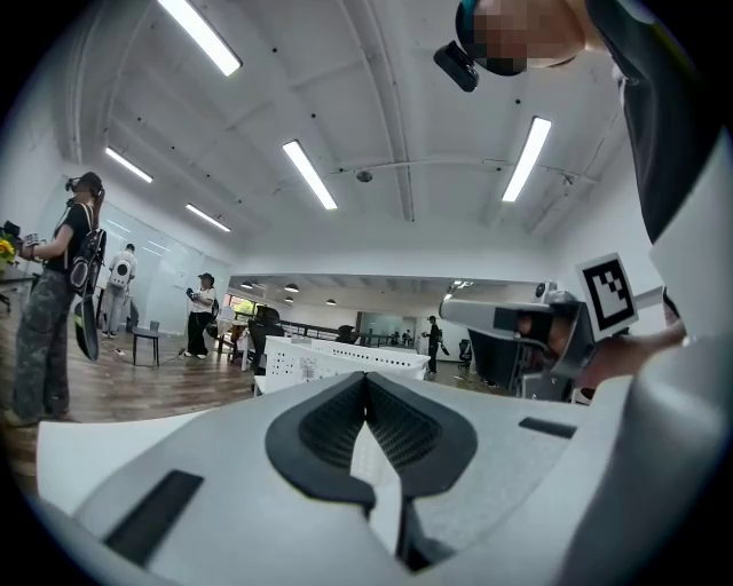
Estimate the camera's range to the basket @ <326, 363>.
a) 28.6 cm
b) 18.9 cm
a) 28.6 cm

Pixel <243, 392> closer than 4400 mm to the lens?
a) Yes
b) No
a) Yes

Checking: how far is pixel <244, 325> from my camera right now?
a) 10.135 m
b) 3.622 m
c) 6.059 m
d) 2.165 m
b) 3.622 m

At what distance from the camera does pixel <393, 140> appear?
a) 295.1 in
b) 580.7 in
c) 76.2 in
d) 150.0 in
c) 76.2 in

